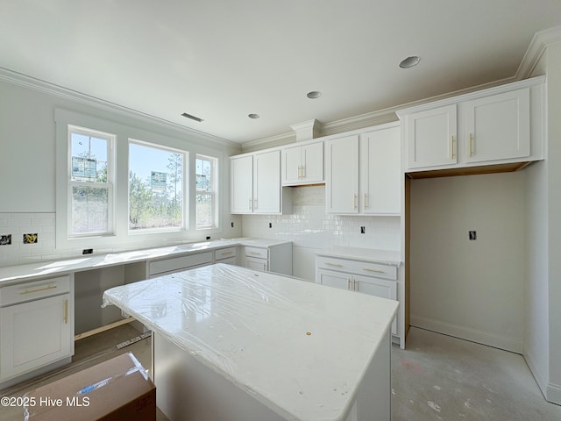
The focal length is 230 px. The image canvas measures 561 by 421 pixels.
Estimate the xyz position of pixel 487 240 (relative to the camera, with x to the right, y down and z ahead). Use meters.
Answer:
(2.25, 0.33, 2.51)

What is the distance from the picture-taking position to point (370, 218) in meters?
3.16

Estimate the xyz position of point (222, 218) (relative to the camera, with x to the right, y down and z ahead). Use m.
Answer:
(-1.09, 0.16, 4.33)

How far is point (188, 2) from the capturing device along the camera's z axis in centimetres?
149

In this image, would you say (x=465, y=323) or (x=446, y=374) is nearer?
(x=446, y=374)

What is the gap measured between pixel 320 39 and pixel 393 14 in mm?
513

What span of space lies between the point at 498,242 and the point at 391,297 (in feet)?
4.19

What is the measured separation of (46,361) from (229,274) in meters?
1.80

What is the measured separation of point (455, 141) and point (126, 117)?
3.86 meters

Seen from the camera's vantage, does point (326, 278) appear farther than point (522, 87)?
Yes

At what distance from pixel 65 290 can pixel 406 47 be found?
3703 millimetres

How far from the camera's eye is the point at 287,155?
3646 millimetres

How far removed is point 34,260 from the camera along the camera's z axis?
2.40 meters

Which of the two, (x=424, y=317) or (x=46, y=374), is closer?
(x=46, y=374)

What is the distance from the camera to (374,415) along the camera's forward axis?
1136 mm

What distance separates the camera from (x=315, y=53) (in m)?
1.97

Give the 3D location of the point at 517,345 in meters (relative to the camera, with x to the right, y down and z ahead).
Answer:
(2.41, 1.37, 2.36)

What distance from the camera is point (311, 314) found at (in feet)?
4.17

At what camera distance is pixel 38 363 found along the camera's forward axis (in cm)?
201

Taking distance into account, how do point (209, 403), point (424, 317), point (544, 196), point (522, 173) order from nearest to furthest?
point (209, 403) < point (544, 196) < point (522, 173) < point (424, 317)

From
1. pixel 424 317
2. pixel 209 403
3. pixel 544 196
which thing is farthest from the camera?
pixel 424 317

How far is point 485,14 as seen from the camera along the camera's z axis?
157 centimetres

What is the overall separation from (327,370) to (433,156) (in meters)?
2.28
